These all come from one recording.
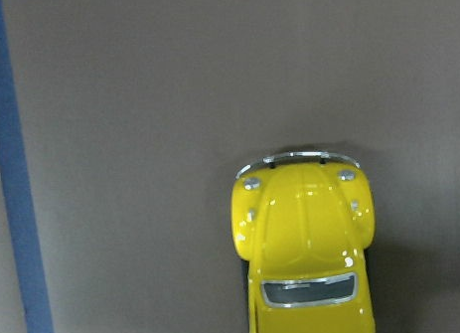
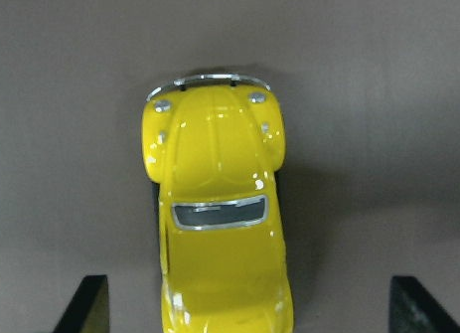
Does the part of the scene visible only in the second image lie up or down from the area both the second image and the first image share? down
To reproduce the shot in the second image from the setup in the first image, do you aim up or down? down
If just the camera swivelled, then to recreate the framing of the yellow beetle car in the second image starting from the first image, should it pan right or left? right
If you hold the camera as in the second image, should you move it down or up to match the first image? up
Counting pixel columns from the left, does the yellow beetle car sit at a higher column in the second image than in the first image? no
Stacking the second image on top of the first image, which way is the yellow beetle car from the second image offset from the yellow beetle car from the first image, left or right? left
